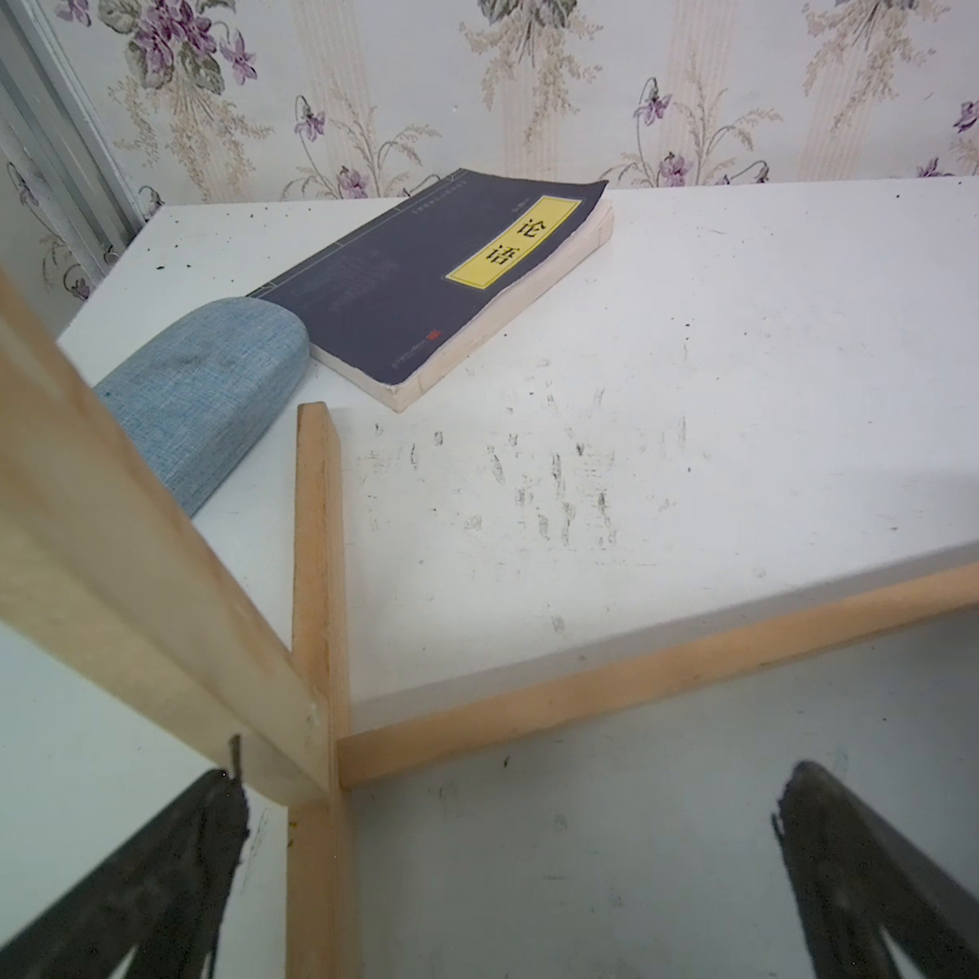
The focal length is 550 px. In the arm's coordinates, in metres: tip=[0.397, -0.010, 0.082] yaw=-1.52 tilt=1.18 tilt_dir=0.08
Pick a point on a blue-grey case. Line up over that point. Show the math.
Blue-grey case: at (203, 392)
Spot straight below the gripper: (532, 864)
Offset right in the picture ~ -0.135 m
Offset up in the picture ~ 0.158 m
Picture right, in the arm's axes = (cos(yaw), sin(yaw)) = (cos(-1.52), sin(-1.52)) = (0.051, -0.999)
Picture up, in the arm's axes = (-sin(yaw), cos(yaw)) = (0.999, 0.051)
Move = offset right * picture right + offset up * picture up = -0.135 * (0.051, -0.999) + 0.158 * (0.999, 0.051) = (0.151, 0.143) m
Target = tip + move = (0.397, -0.010) + (0.151, 0.143) = (0.548, 0.133) m
Length of the move = sqrt(0.151**2 + 0.143**2) = 0.208 m
Already lined up (within 0.02 m)? 0.208 >= 0.02, so no
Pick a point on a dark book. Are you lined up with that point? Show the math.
Dark book: at (443, 278)
Spot straight below the gripper: (532, 864)
Offset right in the picture ~ -0.041 m
Offset up in the picture ~ 0.254 m
Picture right, in the arm's axes = (cos(yaw), sin(yaw)) = (cos(-1.52), sin(-1.52)) = (0.051, -0.999)
Picture up, in the arm's axes = (-sin(yaw), cos(yaw)) = (0.999, 0.051)
Move = offset right * picture right + offset up * picture up = -0.041 * (0.051, -0.999) + 0.254 * (0.999, 0.051) = (0.252, 0.054) m
Target = tip + move = (0.397, -0.010) + (0.252, 0.054) = (0.649, 0.044) m
Length of the move = sqrt(0.252**2 + 0.054**2) = 0.258 m
Lined up (within 0.02 m)? 0.258 >= 0.02, so no
